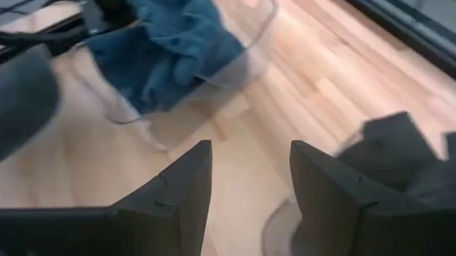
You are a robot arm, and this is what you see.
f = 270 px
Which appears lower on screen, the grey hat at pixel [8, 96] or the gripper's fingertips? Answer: the gripper's fingertips
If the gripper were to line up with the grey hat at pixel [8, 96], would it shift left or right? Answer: left
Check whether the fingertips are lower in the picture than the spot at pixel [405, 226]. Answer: no
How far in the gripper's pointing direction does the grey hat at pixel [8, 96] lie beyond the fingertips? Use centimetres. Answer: 19.9
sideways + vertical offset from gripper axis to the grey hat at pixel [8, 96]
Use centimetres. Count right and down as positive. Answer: [-26.4, 4.5]
